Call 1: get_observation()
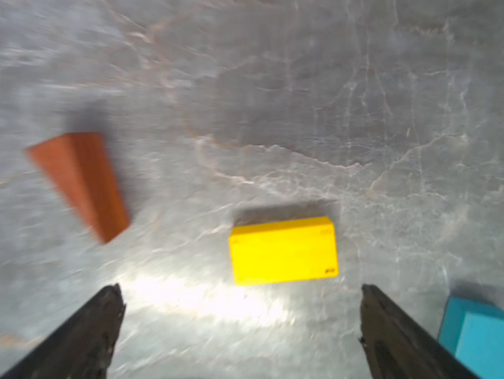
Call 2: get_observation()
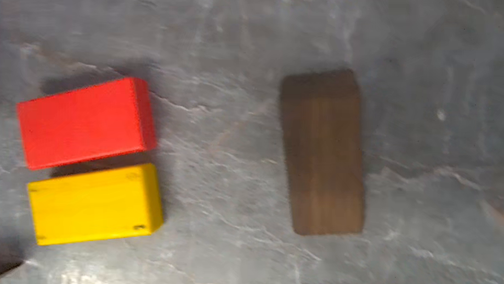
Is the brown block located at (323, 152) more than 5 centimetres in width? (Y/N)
N
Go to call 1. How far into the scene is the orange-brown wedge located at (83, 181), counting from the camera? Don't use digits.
Fourteen centimetres
